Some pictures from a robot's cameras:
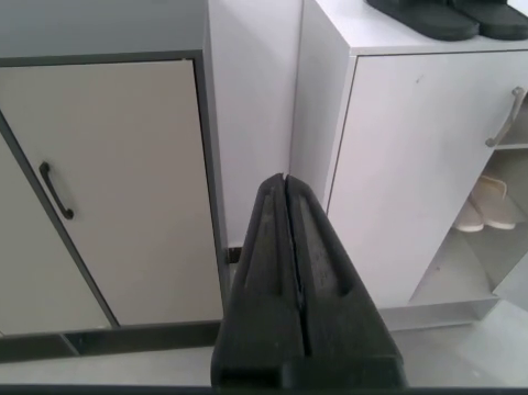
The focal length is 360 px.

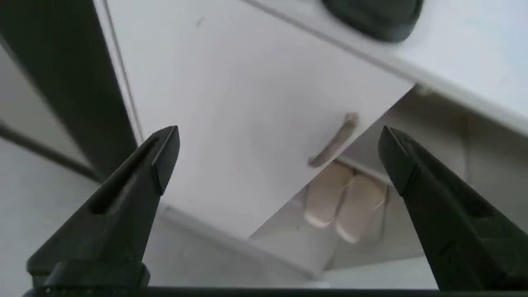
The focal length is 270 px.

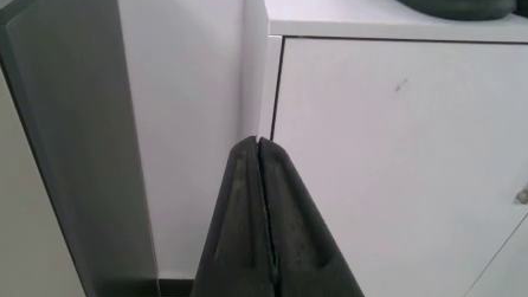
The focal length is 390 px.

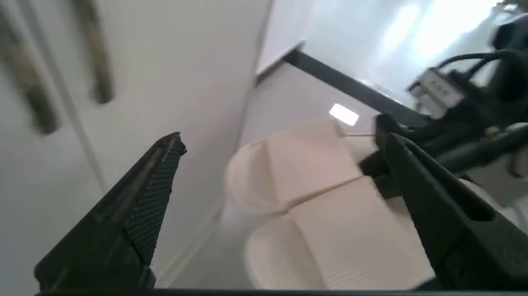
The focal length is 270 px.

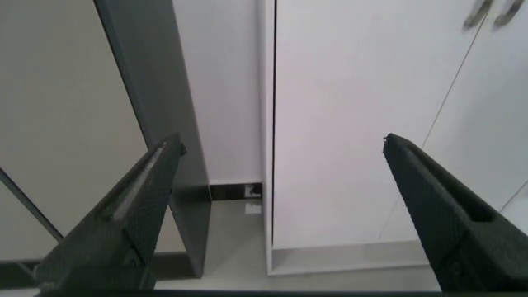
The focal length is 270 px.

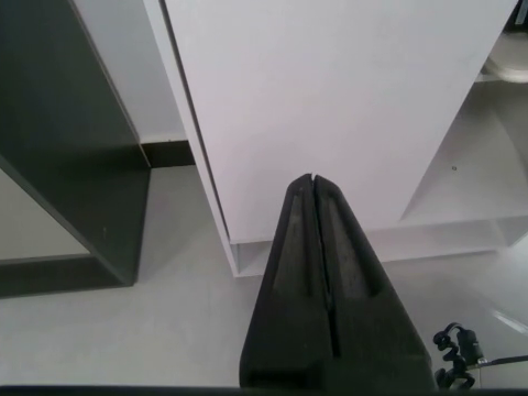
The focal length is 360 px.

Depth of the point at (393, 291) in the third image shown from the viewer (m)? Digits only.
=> 0.432
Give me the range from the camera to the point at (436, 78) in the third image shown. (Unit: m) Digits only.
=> 0.276
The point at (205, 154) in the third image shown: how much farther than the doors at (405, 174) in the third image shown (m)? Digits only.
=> 0.311
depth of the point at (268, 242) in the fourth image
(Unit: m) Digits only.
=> 0.253
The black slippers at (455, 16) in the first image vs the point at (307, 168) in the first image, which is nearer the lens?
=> black slippers at (455, 16) in the first image
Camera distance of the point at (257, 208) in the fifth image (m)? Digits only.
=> 0.836
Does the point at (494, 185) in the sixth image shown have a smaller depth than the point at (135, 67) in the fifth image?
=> no
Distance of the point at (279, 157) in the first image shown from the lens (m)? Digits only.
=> 0.849
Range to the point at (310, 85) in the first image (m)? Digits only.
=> 0.614
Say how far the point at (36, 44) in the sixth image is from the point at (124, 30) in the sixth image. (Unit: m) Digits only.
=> 0.148
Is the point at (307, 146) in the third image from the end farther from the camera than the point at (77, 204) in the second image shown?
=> no
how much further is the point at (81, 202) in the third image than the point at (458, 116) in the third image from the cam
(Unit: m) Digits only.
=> 0.076
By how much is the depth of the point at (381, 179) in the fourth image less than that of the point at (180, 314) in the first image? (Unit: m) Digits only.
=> 0.513
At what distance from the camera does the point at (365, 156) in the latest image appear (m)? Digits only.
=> 0.372
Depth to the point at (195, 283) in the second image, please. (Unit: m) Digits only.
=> 0.759
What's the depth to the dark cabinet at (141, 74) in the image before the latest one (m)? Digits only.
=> 0.374
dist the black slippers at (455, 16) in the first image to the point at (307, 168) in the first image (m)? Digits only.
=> 0.324
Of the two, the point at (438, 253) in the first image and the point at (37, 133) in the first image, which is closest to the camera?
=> point at (37, 133) in the first image
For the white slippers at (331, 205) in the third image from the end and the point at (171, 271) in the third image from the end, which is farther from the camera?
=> point at (171, 271) in the third image from the end
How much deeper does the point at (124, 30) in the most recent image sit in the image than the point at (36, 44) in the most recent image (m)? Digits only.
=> 0.120
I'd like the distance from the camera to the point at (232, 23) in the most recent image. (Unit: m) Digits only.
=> 0.247
